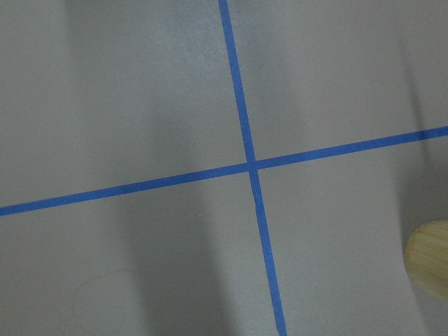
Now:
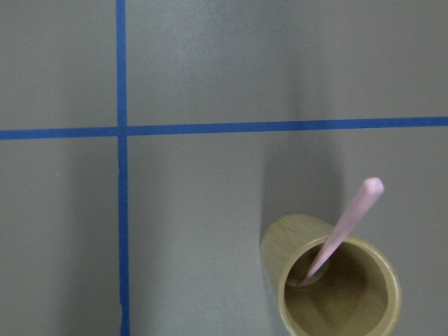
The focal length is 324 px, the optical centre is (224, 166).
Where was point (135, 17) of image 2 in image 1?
[247, 56]
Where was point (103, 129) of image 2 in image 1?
[234, 166]
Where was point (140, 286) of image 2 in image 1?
[293, 312]
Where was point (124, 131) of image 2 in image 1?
[254, 165]
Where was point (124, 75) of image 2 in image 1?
[246, 113]
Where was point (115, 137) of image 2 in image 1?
[247, 172]
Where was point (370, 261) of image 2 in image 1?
out of view
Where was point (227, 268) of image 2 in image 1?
[375, 283]
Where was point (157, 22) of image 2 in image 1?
[269, 58]
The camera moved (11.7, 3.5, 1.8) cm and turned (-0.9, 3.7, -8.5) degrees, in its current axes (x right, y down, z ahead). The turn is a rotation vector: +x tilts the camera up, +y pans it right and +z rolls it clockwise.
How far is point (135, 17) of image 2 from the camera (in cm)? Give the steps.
Match in image 1: (247, 56)
Lens distortion: small
Without the rotation = (247, 56) rotated by (0.9, -3.7, 8.5) degrees = (243, 54)
Parallax in x = 243 - 135 = 108 px
Pixels from centre = 243 - 224 = 19 px
Depth = (focal length * move right - pixels from centre * move ahead) / parallax = (324 * 11.7 - 19 * 1.8) / 108 = (3790.8 - 34.2) / 108 = 3756.6 / 108 = 34.8 cm
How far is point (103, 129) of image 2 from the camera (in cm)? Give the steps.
Match in image 1: (234, 166)
Lens distortion: small
Without the rotation = (234, 166) rotated by (0.9, -3.7, 8.5) degrees = (213, 161)
Parallax in x = 213 - 103 = 110 px
Pixels from centre = 213 - 224 = -11 px
Depth = (focal length * move right - pixels from centre * move ahead) / parallax = (324 * 11.7 - (-11) * 1.8) / 110 = (3790.8 - (-19.8)) / 110 = 3810.6 / 110 = 34.6 cm
